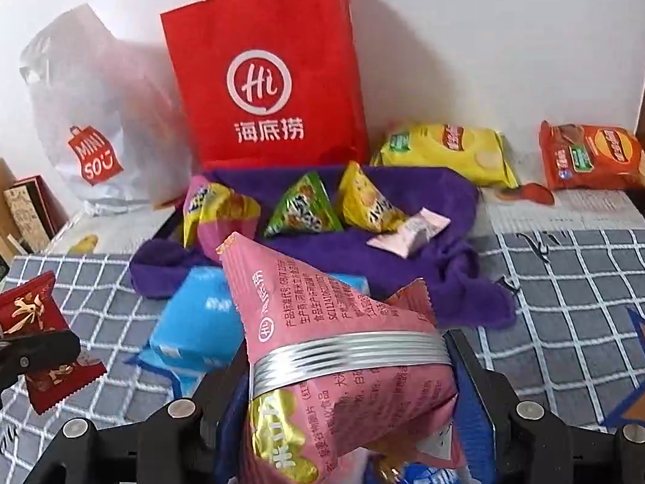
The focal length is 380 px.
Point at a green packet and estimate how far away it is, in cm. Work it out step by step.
Pixel: (306, 209)
Edge pixels: (298, 179), (303, 232)
Apparent span = √((303 − 298)² + (232 − 179)²) = 53 px
Physical span ≈ 5.5 cm
Depth = focal length × physical span / apparent span = 380 × 5.5 / 53 = 39.4 cm
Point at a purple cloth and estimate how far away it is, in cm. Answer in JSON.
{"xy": [465, 298], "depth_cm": 29.0}
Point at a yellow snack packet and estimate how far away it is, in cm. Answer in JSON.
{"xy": [472, 151], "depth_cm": 46.5}
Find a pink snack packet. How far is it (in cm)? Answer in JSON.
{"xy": [306, 424], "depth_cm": 7.1}
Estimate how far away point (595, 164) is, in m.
0.433
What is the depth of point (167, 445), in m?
0.060
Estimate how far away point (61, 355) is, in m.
0.139
